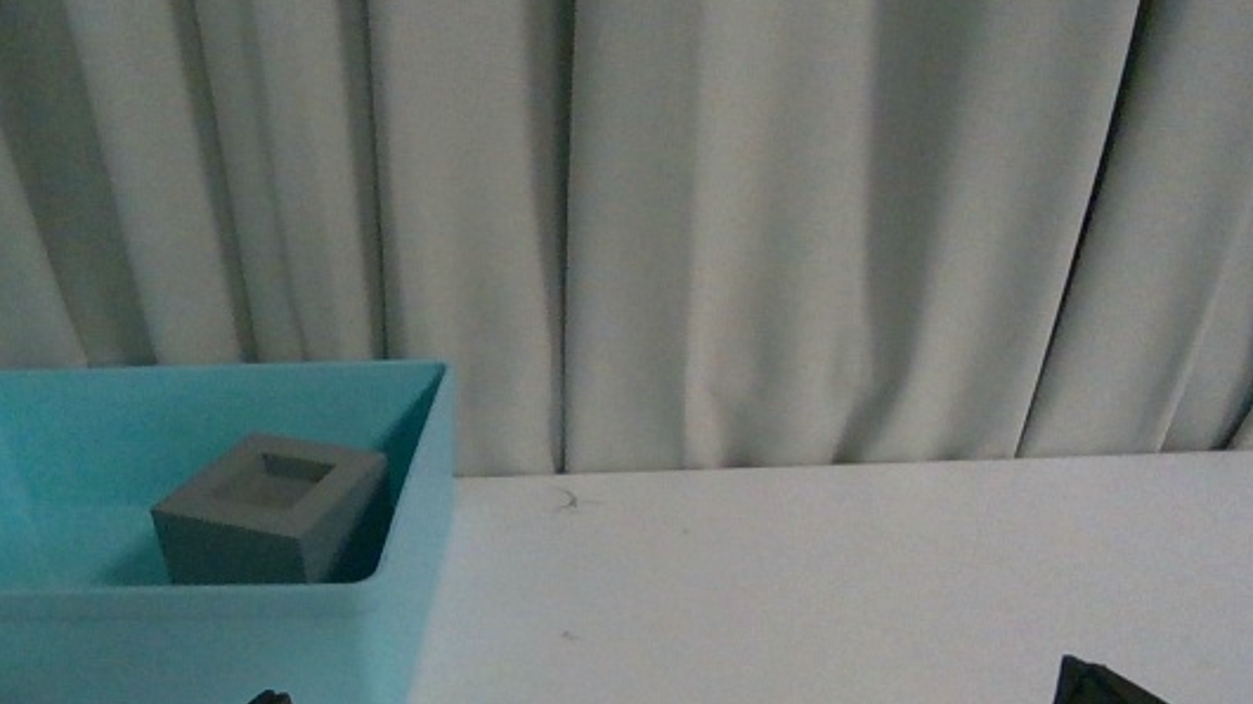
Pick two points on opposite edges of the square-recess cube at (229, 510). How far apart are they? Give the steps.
True size ≈ 10.7 cm
Opposite edges: (152, 510), (365, 510)
Apparent size = 365 - 152 = 213 px
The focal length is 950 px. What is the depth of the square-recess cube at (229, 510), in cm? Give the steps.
Distance from the camera = focal length · true size / apparent size = 950 · 10.7 / 213 = 47.7 cm
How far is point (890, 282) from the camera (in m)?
0.610
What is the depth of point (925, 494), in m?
0.641
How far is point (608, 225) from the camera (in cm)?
55.8
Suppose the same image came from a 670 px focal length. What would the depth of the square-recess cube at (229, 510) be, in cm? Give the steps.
Distance from the camera = focal length · true size / apparent size = 670 · 10.7 / 213 = 33.7 cm
